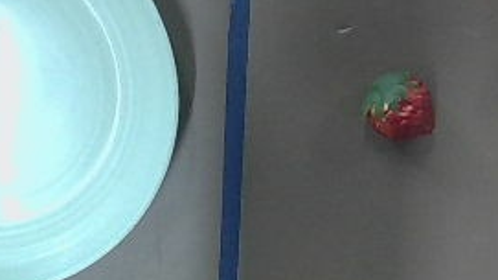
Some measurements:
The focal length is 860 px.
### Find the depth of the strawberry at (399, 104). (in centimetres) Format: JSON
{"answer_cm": 40}

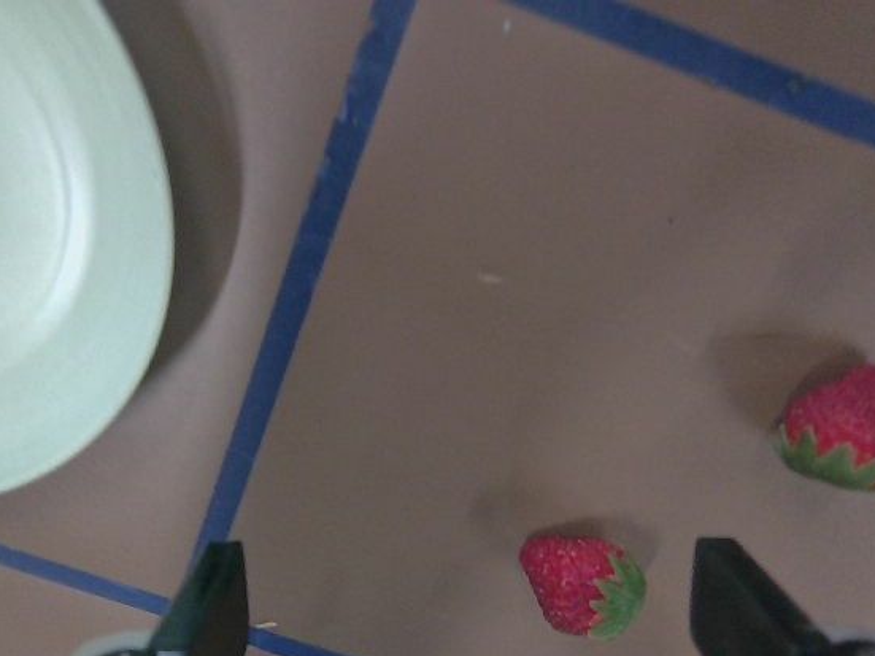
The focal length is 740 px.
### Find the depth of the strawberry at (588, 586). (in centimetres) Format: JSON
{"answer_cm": 23}

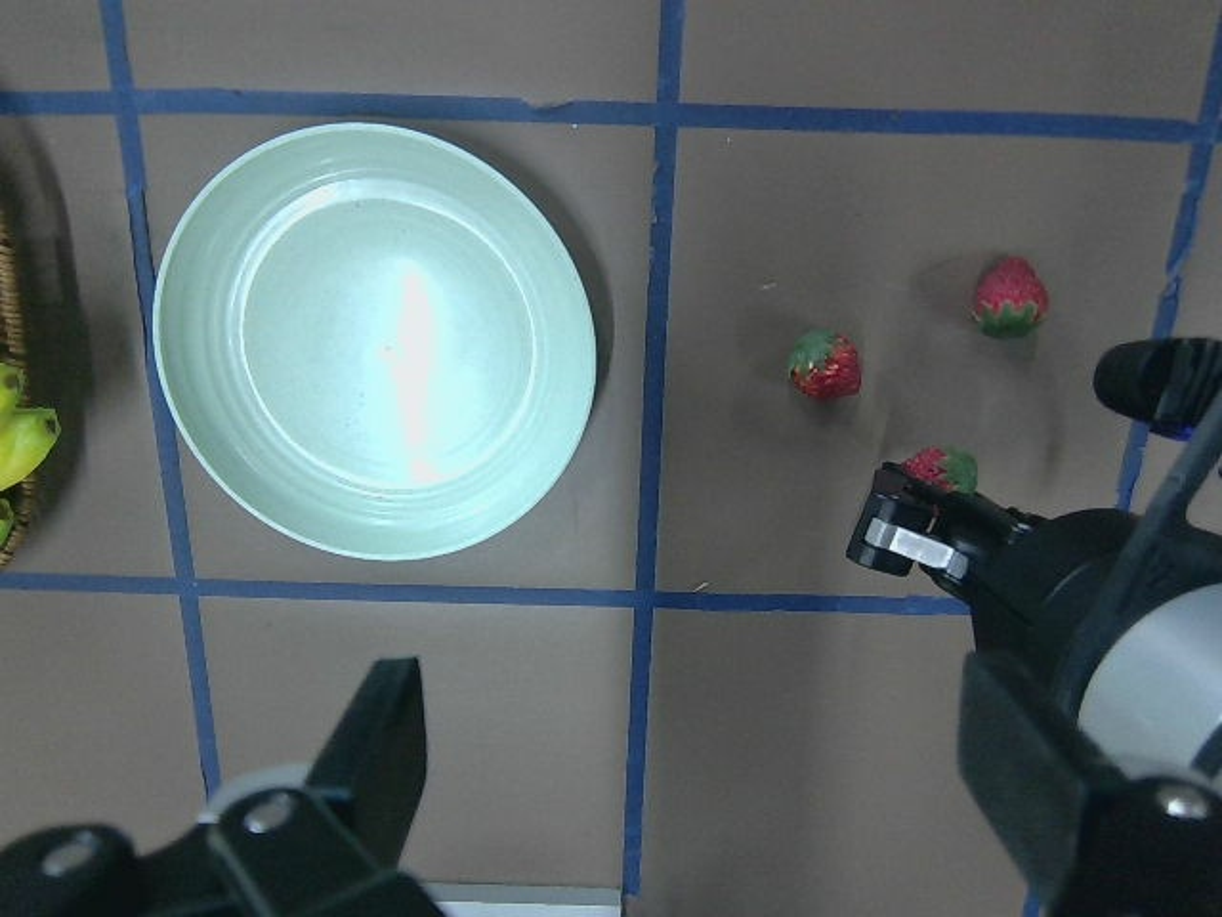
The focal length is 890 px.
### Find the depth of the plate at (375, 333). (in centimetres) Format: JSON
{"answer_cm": 42}

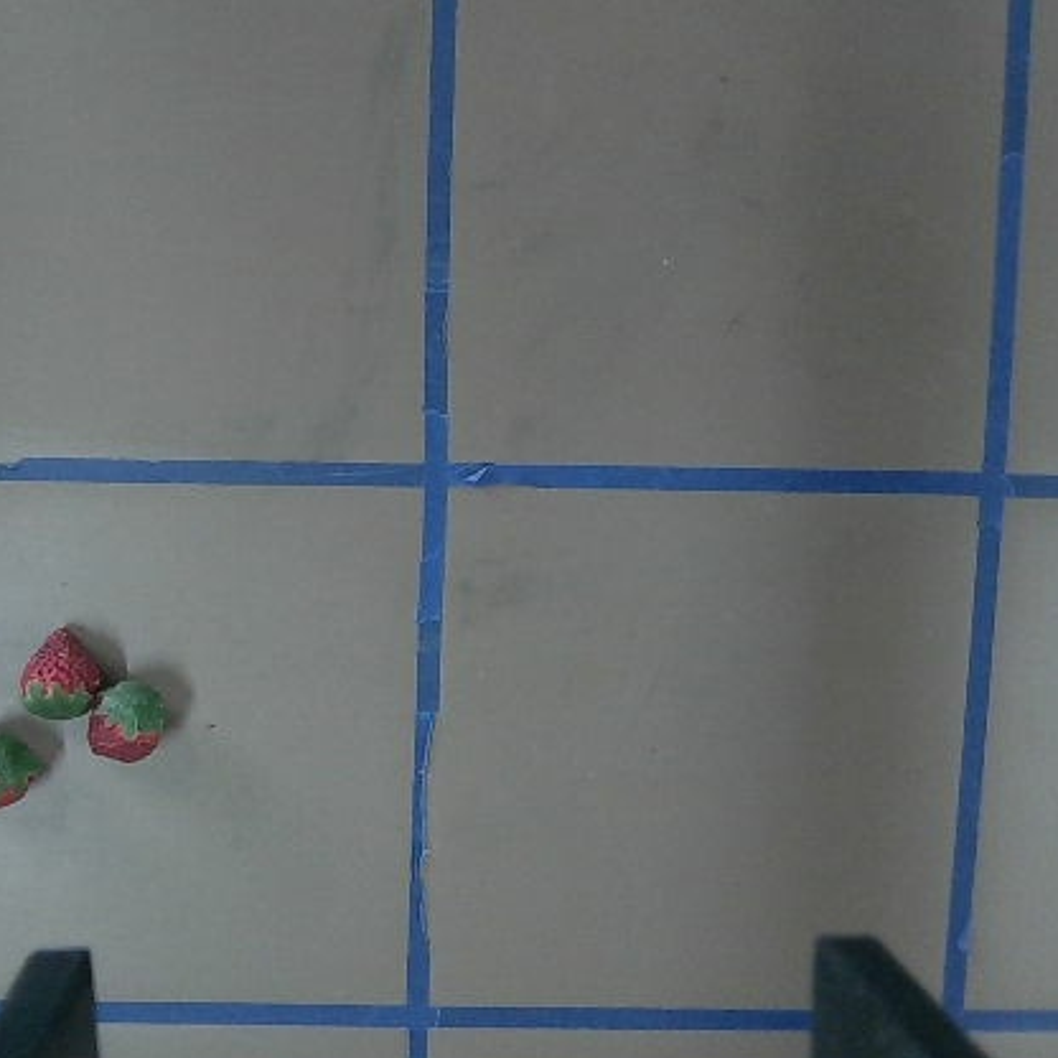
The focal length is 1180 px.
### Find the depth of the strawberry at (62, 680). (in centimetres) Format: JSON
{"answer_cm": 47}

